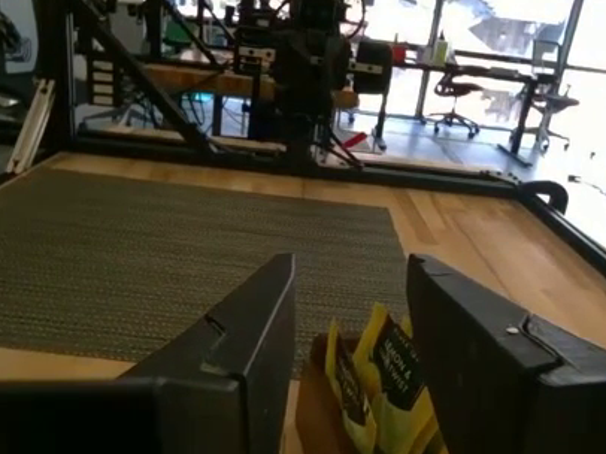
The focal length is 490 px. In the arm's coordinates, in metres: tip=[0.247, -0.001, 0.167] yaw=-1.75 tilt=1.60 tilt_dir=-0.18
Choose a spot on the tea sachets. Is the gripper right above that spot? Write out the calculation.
Tea sachets: pixel (381, 365)
Where the gripper would land: below the picture
Gap right in the picture ≈ 0.036 m
Gap up in the picture ≈ 0.120 m
Picture right, in the arm's axes = (cos(yaw), sin(yaw)) = (cos(-1.75), sin(-1.75)) = (-0.178, -0.984)
Picture up, in the arm's axes = (-sin(yaw), cos(yaw)) = (0.984, -0.178)
Move = gap right · picture right + gap up · picture up = 0.036 · (-0.178, -0.984) + 0.120 · (0.984, -0.178) = (0.112, -0.057) m
Goal = tip + move = (0.247, -0.001) + (0.112, -0.057) = (0.359, -0.058) m
Length of the move = √(0.112² + (-0.057)²) = 0.126 m
Lined up (within 0.02 m)? 0.126 ≥ 0.02, so no
